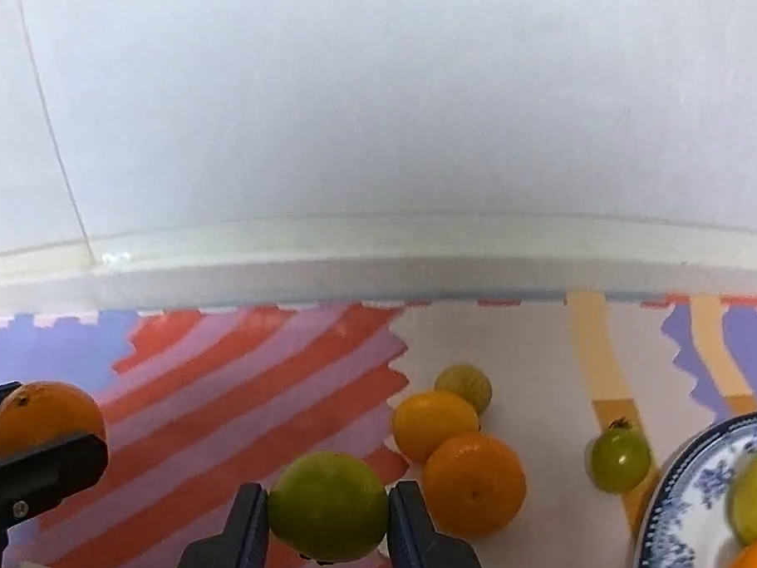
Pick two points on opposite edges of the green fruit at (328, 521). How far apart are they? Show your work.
Real size: about 2.7 cm
Opposite edges: (328, 451), (328, 565)
Size in pixels = 565 - 451 = 114 px
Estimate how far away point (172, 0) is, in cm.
21.3
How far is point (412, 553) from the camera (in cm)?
8.9
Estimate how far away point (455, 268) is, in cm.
28.4
